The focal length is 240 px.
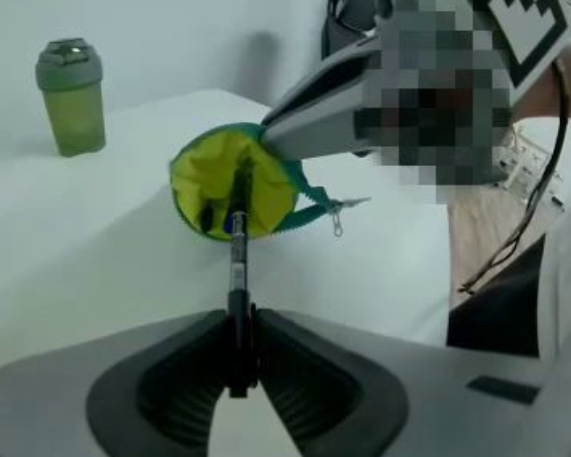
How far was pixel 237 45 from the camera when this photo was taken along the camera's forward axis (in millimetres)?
628

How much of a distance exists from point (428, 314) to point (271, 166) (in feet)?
0.681

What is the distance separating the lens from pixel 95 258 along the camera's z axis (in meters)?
0.172

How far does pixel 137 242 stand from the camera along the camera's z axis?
0.198 meters

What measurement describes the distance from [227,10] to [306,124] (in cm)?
69.6

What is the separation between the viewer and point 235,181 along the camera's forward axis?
161 millimetres

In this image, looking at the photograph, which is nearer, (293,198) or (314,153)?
(314,153)

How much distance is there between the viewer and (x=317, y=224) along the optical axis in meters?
0.278

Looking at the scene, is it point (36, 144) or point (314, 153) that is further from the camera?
point (36, 144)

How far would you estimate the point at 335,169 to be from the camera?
381 mm

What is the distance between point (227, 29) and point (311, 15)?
0.558m

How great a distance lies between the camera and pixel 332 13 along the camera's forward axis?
1.949ft

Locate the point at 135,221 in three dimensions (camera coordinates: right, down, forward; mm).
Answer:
(-147, -4, 212)

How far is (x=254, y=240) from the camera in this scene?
0.778 feet

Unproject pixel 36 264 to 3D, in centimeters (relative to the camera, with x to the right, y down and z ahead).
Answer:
(-21.0, 4.1, 14.5)

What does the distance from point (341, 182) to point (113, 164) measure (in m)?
0.322

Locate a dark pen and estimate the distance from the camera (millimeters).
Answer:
(240, 264), 132 millimeters

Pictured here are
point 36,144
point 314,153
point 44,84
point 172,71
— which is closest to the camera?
point 314,153
